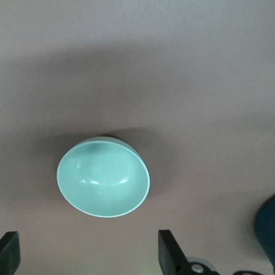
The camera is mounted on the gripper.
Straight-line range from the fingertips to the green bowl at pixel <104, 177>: 228 millimeters.
